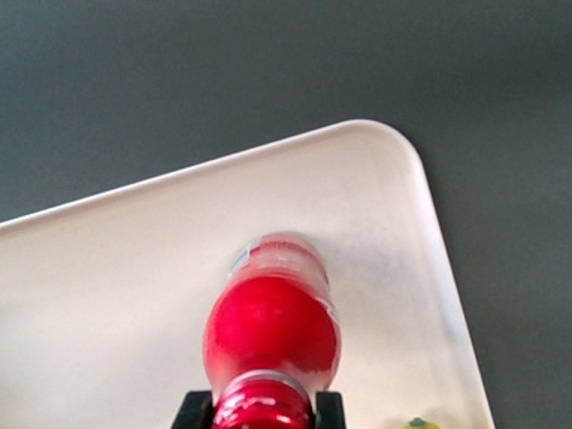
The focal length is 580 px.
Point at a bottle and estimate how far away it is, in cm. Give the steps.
Location: (274, 338)
Opposite edges: (206, 369), (335, 369)
Span in the image = 335 - 206 = 129 px
Actual span ≈ 4.1 cm
Depth = focal length · actual span / span in the image = 580 · 4.1 / 129 = 18.4 cm
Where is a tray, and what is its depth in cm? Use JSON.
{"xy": [54, 322], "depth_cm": 32.4}
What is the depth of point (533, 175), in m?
0.312
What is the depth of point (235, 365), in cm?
16.5
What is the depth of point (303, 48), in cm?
31.4
